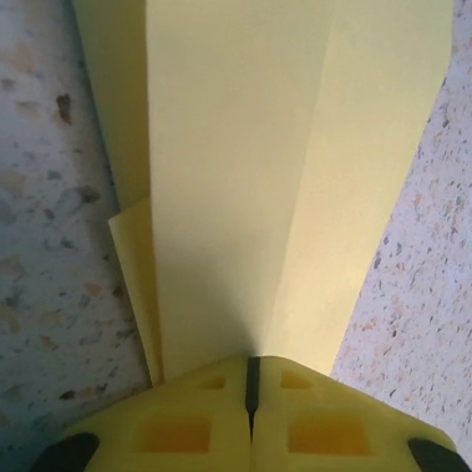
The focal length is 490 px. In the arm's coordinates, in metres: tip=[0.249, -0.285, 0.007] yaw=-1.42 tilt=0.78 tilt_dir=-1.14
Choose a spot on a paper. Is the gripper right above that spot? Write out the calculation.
Paper: pixel (297, 25)
Spot straight below the gripper: (242, 376)
Offset right in the image ≈ 0.012 m
Offset up in the image ≈ 0.066 m
Image right, in the arm's axes = (cos(yaw), sin(yaw)) = (cos(-1.42), sin(-1.42)) = (0.150, -0.989)
Image up, in the arm's axes = (-sin(yaw), cos(yaw)) = (0.989, 0.150)
Move = offset right × image right + offset up × image up = 0.012 × (0.150, -0.989) + 0.066 × (0.989, 0.150) = (0.067, -0.002) m
Target = tip + move = (0.249, -0.285) + (0.067, -0.002) = (0.316, -0.287) m
Length of the move = √(0.067² + (-0.002)²) = 0.067 m
Lined up (within 0.02 m)? 0.067 ≥ 0.02, so no
